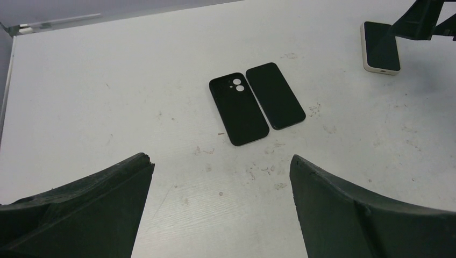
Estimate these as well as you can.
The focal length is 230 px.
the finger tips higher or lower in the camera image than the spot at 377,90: lower
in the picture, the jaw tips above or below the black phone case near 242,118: below
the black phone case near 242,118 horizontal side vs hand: right
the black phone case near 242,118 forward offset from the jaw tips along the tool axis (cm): 22.0
